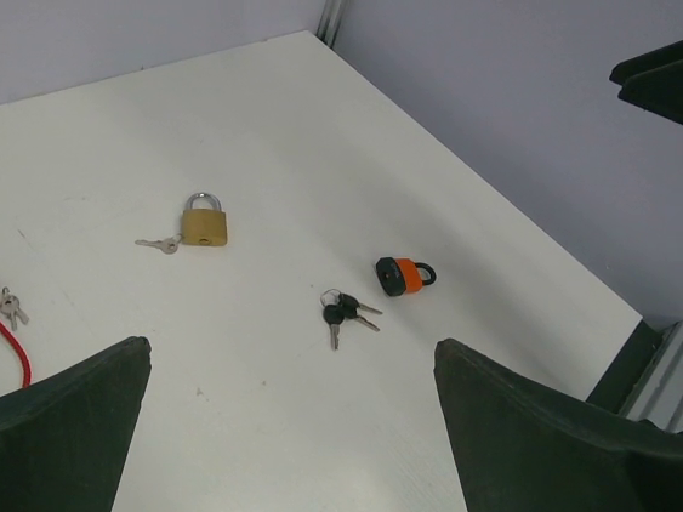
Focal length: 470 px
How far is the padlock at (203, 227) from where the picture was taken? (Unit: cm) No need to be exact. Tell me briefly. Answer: The depth of the padlock at (203, 227) is 51 cm.
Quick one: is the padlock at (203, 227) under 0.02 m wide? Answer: No.
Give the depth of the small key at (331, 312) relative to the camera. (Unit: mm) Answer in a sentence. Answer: The small key at (331, 312) appears at a camera distance of 508 mm.
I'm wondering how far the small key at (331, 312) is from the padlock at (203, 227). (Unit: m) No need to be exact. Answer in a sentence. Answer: The actual distance between the padlock at (203, 227) and the small key at (331, 312) is close to 0.17 m.
